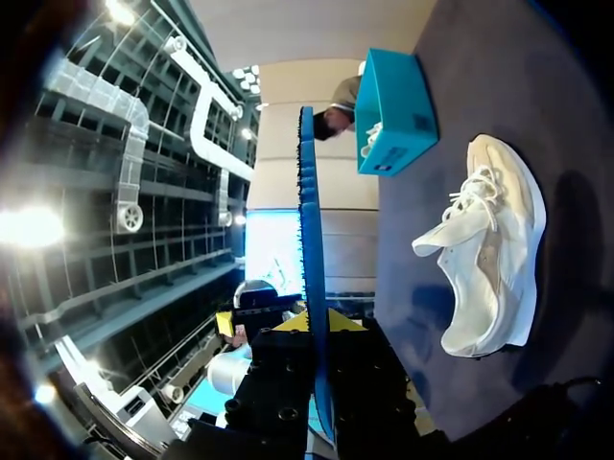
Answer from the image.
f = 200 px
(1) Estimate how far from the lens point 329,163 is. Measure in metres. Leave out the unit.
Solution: 2.22
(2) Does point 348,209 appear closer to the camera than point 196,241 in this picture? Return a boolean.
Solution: true
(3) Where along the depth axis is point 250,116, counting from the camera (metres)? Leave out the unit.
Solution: 5.85
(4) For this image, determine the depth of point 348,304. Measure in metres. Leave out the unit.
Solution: 2.17
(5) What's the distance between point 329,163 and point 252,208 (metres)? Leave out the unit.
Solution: 1.00
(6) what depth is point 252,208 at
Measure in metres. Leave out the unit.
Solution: 2.05
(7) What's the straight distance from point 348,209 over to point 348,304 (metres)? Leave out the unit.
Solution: 1.05
